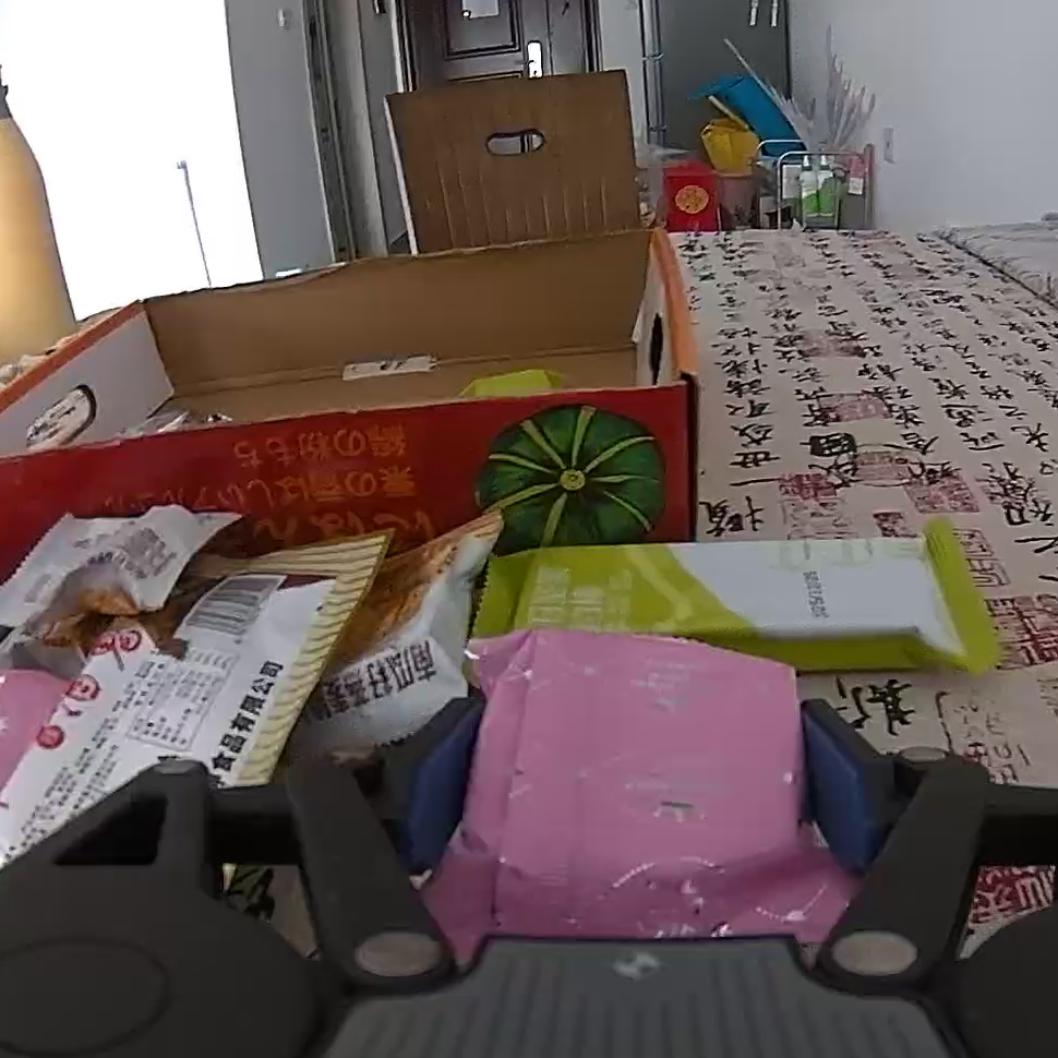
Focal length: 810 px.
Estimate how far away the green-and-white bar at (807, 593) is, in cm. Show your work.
Physical size ≈ 14.3 cm
Edge pixels: (497, 587), (981, 597)
Size in the image = √((981 - 497)² + (597 - 587)²) = 484 px
Distance from the camera = focal length · physical size / size in the image = 810 · 14.3 / 484 = 23.9 cm
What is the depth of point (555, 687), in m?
0.128
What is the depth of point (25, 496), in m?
0.243
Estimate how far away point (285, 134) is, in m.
2.749
